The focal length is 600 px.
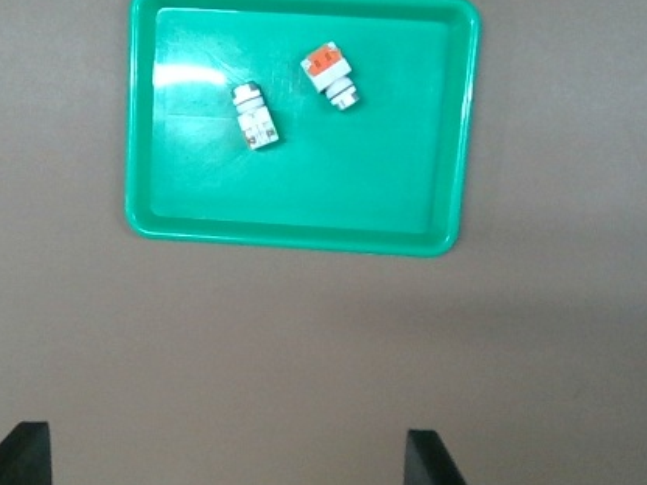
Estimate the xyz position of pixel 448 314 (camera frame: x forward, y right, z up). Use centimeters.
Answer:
(66.2, 13.2, -7.7)

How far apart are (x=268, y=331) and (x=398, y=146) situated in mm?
240

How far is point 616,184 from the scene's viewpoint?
0.645 metres

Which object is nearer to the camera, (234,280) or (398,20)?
(398,20)

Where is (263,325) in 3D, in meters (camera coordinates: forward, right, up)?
(0.654, -0.066, -0.090)

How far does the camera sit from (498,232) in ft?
2.126

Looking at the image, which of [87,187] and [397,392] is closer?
[87,187]

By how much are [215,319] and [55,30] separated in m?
0.344

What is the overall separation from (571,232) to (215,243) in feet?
1.222

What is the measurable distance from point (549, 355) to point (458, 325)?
105 millimetres

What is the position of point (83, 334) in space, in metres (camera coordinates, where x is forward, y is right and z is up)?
(0.646, -0.266, -0.103)

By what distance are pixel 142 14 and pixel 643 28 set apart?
49.2 centimetres

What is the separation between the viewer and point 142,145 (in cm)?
60.2

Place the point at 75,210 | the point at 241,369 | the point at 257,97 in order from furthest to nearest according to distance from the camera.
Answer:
the point at 241,369 > the point at 75,210 > the point at 257,97

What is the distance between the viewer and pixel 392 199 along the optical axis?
2.086ft

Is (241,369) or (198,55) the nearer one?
(198,55)

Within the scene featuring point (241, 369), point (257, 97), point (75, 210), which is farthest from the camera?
point (241, 369)

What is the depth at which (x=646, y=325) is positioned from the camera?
67.4 centimetres

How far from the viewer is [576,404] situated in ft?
2.254

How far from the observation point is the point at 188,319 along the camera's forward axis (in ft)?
2.126

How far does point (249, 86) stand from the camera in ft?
1.904

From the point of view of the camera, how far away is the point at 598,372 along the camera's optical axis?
26.83 inches

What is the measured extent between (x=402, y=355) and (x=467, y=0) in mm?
365
